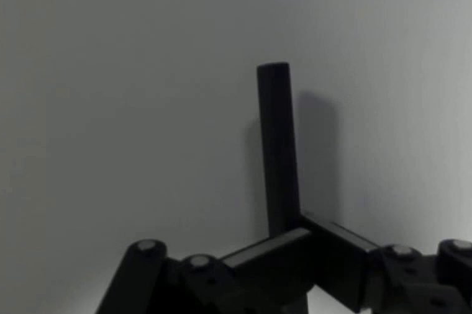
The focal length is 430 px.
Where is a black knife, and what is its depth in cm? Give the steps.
Position in the image: (280, 139)
Endpoints: (262, 150), (295, 148)
Apparent size = sqrt((295 - 262)**2 + (150 - 148)**2) = 33 px
Physical size ~ 1.2 cm
Depth = focal length * physical size / apparent size = 430 * 1.2 / 33 = 15.6 cm
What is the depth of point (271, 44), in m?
0.156
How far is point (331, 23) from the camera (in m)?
0.157
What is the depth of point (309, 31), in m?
0.156
